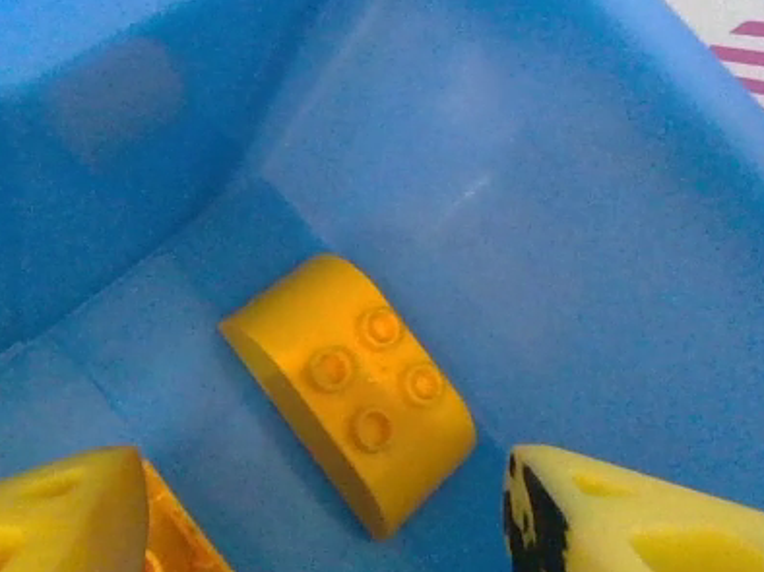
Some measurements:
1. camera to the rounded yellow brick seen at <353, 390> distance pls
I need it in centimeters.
The camera is 16.9 centimeters from the rounded yellow brick seen at <353, 390>.
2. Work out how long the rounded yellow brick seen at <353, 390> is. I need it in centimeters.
About 5.9 centimeters.
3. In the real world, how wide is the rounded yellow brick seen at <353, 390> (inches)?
Probably around 1.4 inches.
